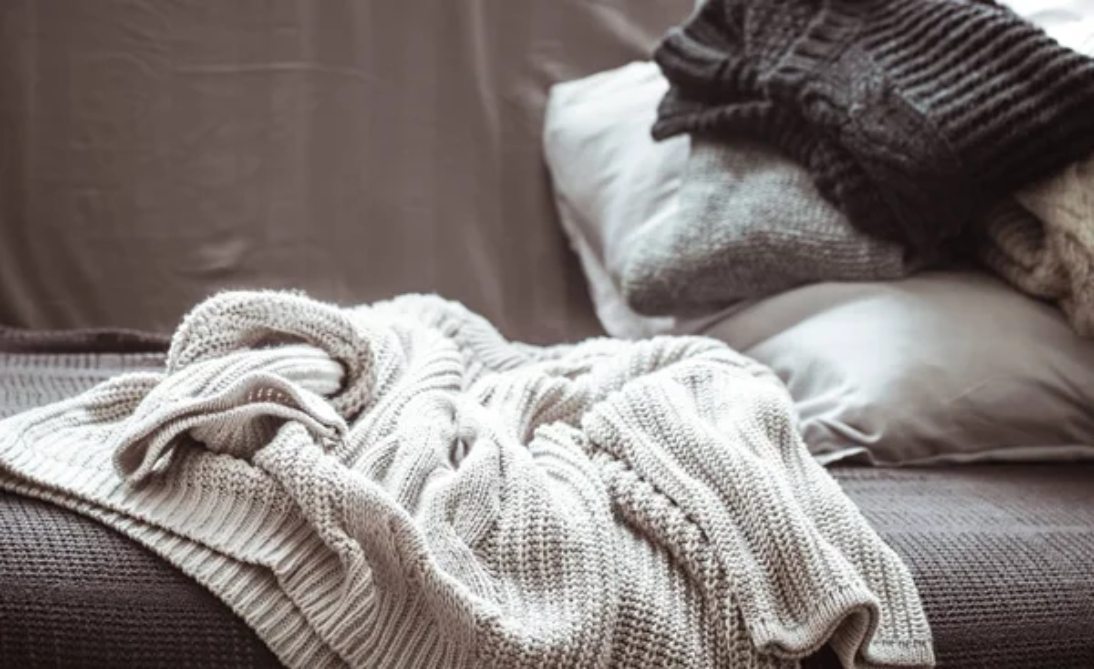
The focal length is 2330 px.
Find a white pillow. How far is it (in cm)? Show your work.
Pixel: (613, 179)
Opposite edges: (602, 73), (628, 336)
Size in pixels = sqrt((628 - 602)**2 + (336 - 73)**2) = 264 px
Real size ~ 36.0 cm
Distance = focal length * real size / size in pixels = 2330 * 36.0 / 264 = 317.7 cm
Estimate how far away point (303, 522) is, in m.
2.36
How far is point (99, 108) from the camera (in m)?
3.15
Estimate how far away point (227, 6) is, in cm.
318.3
